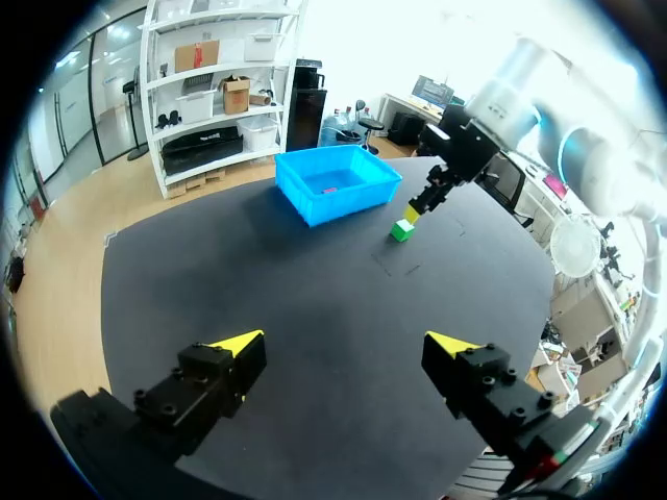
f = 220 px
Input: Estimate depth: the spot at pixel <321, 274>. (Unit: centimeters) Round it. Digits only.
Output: 33
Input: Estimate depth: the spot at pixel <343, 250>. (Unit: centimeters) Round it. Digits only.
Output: 37
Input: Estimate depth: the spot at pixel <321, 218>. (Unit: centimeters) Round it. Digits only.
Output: 39
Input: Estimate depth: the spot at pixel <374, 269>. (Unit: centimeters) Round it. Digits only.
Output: 36
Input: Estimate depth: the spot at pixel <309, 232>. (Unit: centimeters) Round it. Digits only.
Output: 38
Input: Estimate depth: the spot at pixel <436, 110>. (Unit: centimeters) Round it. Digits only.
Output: 222
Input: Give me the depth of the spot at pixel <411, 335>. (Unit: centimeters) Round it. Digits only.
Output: 30
